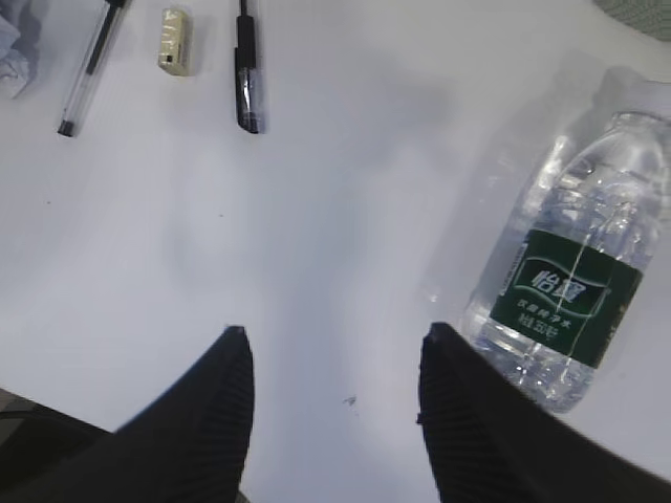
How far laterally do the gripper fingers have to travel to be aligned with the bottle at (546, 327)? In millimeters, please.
right: 108
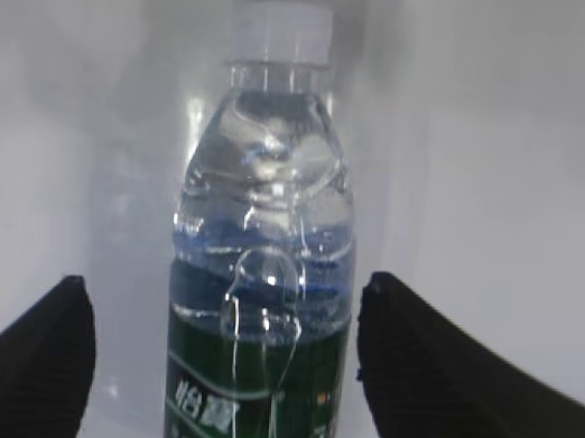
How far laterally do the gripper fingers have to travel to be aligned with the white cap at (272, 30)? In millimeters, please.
right: 15
